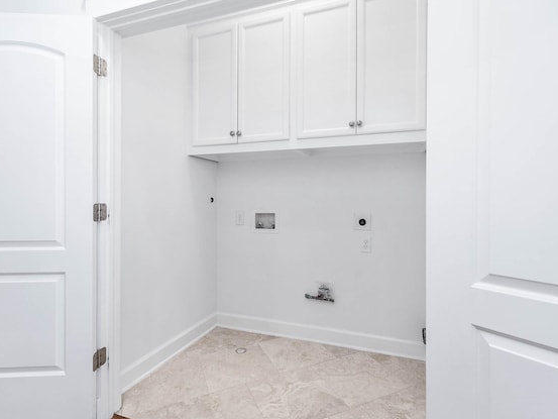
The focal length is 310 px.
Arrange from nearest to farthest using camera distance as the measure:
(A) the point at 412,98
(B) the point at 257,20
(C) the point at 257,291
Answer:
1. (A) the point at 412,98
2. (B) the point at 257,20
3. (C) the point at 257,291

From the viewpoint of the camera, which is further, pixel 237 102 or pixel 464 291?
pixel 237 102

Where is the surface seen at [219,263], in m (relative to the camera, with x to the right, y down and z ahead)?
(-0.55, 0.49, 2.86)

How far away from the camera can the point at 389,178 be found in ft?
7.74

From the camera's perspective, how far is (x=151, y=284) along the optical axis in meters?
2.07

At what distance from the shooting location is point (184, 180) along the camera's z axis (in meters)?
2.39

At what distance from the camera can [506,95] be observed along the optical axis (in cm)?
82

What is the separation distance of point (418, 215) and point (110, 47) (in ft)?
7.21

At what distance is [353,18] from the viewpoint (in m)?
2.00

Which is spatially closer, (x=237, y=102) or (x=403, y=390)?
(x=403, y=390)

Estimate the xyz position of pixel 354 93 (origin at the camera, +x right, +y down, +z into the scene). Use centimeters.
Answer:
(49, -75, 201)

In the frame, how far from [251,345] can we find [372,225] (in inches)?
52.8

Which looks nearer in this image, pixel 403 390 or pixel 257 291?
pixel 403 390

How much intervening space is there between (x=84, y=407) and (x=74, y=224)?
2.90ft

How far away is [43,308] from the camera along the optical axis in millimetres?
1448

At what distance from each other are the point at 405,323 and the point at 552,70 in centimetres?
199

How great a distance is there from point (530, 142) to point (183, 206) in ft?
6.89

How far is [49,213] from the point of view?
1442mm

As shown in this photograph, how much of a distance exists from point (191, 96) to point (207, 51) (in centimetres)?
36

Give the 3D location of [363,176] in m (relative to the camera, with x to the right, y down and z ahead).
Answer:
(0.65, -0.26, 2.42)

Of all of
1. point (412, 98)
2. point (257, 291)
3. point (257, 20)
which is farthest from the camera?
point (257, 291)

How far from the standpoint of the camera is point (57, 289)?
1.46 metres

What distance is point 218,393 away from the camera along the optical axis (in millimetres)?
1849
